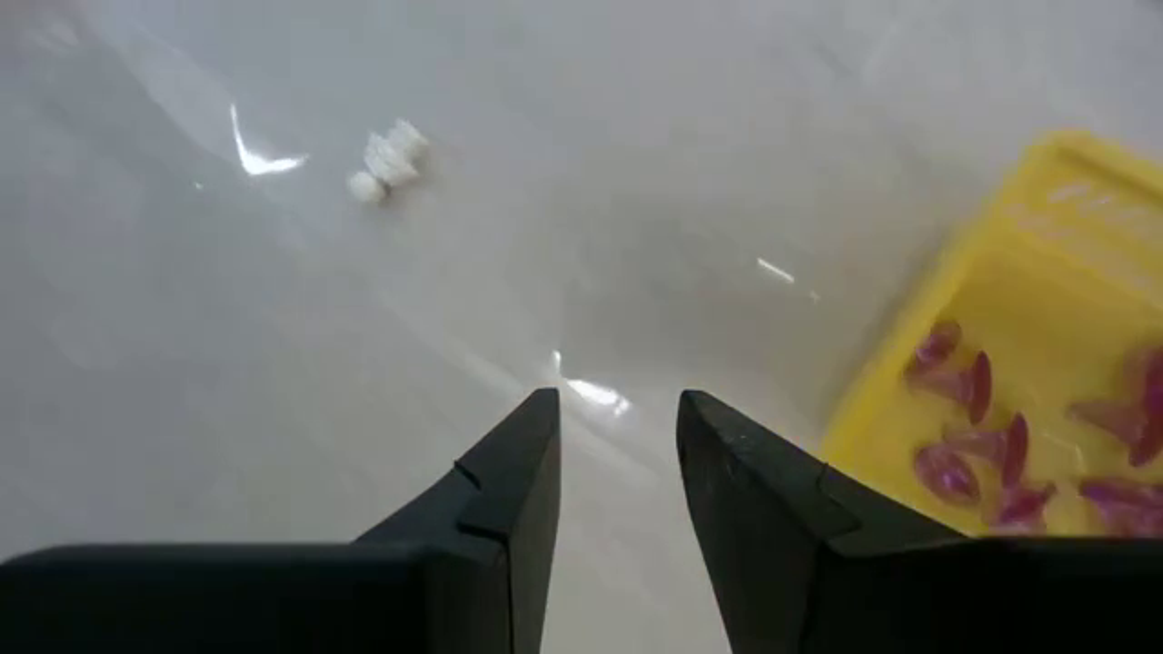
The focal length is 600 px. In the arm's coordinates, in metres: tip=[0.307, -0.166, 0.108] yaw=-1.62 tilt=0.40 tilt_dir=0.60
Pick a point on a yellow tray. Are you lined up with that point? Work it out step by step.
Yellow tray: at (1018, 346)
Where the gripper would land: (679, 365)
Error right in the picture ≈ 0.109 m
Error up in the picture ≈ 0.008 m
Picture right, in the arm's axes = (cos(yaw), sin(yaw)) = (cos(-1.62), sin(-1.62)) = (-0.049, -0.999)
Picture up, in the arm's axes = (-sin(yaw), cos(yaw)) = (0.999, -0.049)
Move = error right · picture right + error up · picture up = 0.109 · (-0.049, -0.999) + 0.008 · (0.999, -0.049) = (0.003, -0.109) m
New position = tip + move = (0.307, -0.166) + (0.003, -0.109) = (0.310, -0.275) m
Length of the move = √(0.003² + (-0.109)²) = 0.109 m
Lined up (within 0.02 m)? 0.109 ≥ 0.02, so no
